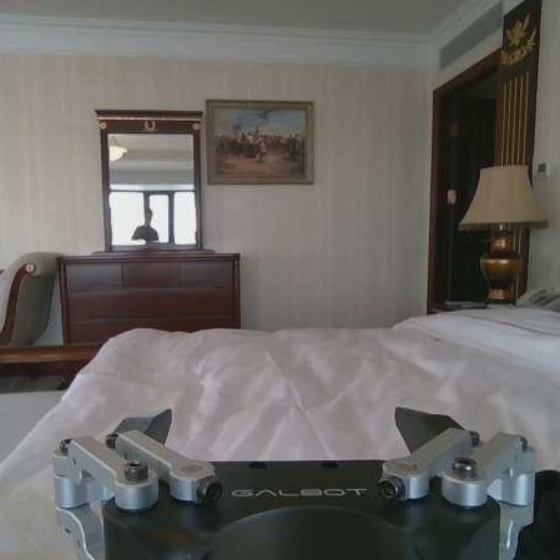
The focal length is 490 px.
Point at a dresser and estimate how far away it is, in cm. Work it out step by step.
Position in the image: (119, 292)
Edge pixels: (62, 299), (238, 288)
Size in pixels = sqrt((238 - 62)^2 + (299 - 288)^2) = 176 px
True size ≈ 113.8 cm
Distance from the camera = focal length * true size / size in pixels = 490 * 113.8 / 176 = 316.8 cm
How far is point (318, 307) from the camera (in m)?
3.89
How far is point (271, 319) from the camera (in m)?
3.85
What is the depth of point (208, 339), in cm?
154.3
